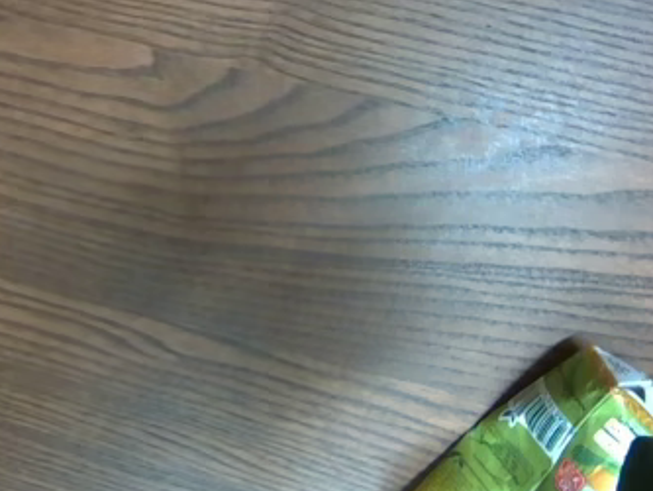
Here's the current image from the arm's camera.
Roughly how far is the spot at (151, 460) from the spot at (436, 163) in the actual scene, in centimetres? Approx. 19.6cm
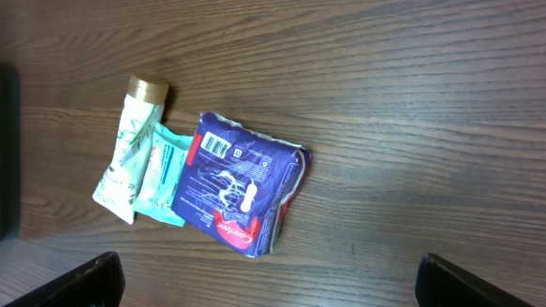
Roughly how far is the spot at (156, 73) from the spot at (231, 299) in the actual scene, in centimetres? Approx. 32.6cm
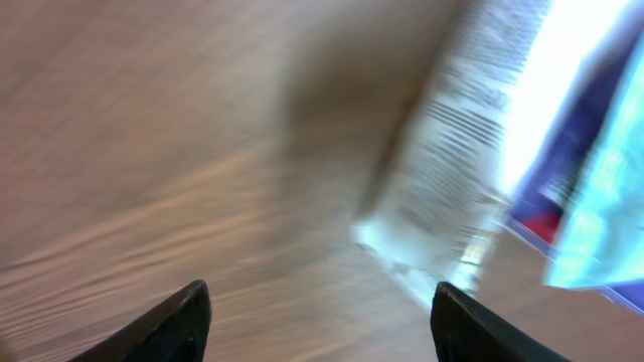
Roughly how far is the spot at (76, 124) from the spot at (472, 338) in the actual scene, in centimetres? Approx. 22.8cm
